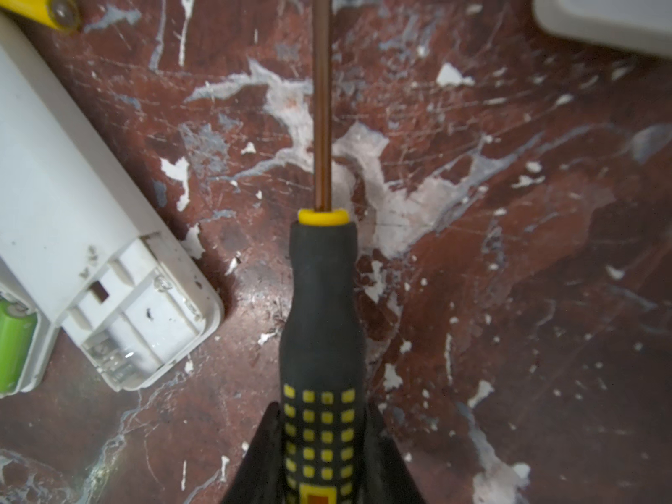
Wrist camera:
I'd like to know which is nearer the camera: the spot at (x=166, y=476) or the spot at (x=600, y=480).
The spot at (x=600, y=480).
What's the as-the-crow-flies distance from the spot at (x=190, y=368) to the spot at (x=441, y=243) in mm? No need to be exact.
104 mm.
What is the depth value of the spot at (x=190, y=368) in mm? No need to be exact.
110 mm.
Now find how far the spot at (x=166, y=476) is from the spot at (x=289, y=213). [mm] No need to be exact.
127 mm.
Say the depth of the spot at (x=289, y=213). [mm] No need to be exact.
93 mm.
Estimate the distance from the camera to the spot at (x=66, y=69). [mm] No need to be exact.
93 mm.
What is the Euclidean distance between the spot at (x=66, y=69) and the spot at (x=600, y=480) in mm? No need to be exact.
219 mm.
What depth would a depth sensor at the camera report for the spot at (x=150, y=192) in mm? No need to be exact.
98 mm.
